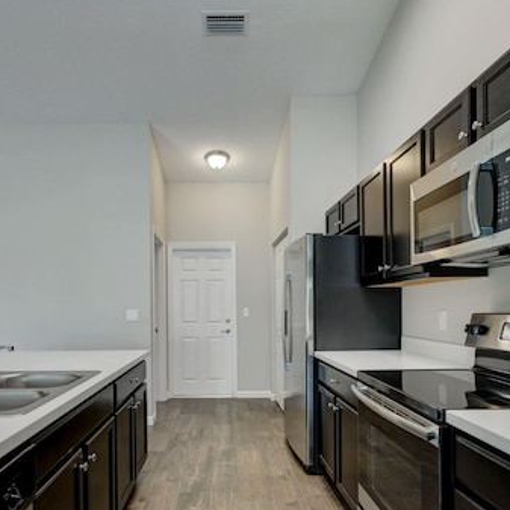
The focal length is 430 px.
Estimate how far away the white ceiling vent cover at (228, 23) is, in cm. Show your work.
Edge pixels: (202, 23), (248, 23)
Actual size ~ 30.3 cm
Size in pixels = 248 - 202 = 46 px
Depth = focal length * actual size / size in pixels = 430 * 30.3 / 46 = 283.2 cm
